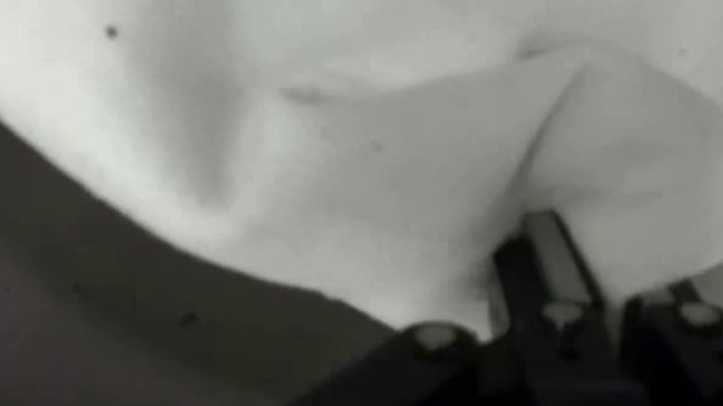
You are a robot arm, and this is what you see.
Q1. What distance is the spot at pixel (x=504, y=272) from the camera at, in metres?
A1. 0.152 metres

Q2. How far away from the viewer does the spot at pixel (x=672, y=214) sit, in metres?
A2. 0.148 metres

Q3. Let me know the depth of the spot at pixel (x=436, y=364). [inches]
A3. 4.6 inches

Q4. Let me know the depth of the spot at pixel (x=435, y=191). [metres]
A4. 0.150 metres

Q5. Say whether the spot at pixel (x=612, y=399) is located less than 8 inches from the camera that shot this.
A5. yes

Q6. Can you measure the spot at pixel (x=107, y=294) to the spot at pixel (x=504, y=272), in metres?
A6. 0.096 metres

